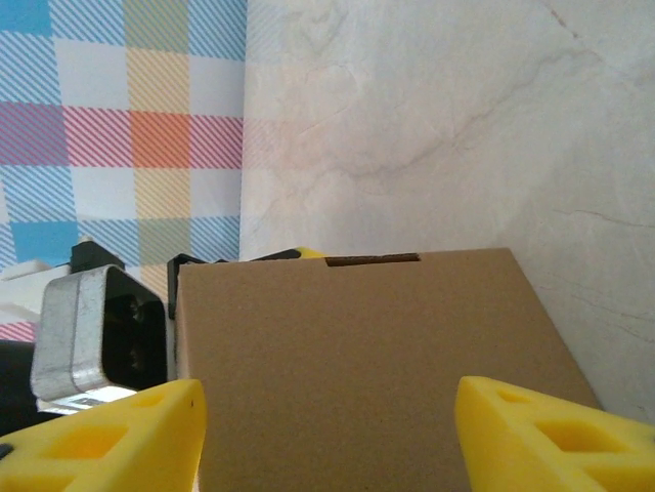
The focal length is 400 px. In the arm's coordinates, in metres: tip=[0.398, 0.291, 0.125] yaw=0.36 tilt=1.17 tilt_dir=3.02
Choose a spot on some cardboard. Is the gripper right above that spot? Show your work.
Cardboard: pixel (331, 363)
Going straight down, the gripper lands at: (615, 340)
Error right in the picture ≈ -0.026 m
Error up in the picture ≈ 0.000 m
Picture right, in the arm's axes = (cos(yaw), sin(yaw)) = (cos(0.36), sin(0.36)) = (0.936, 0.352)
Picture up, in the arm's axes = (-sin(yaw), cos(yaw)) = (-0.352, 0.936)
Move = error right × picture right + error up × picture up = -0.026 × (0.936, 0.352) + 0.000 × (-0.352, 0.936) = (-0.024, -0.009) m
New position = tip + move = (0.398, 0.291) + (-0.024, -0.009) = (0.374, 0.282) m
Distance to move = √((-0.024)² + (-0.009)²) = 0.026 m
Lined up (within 0.02 m)? 0.026 ≥ 0.02, so no
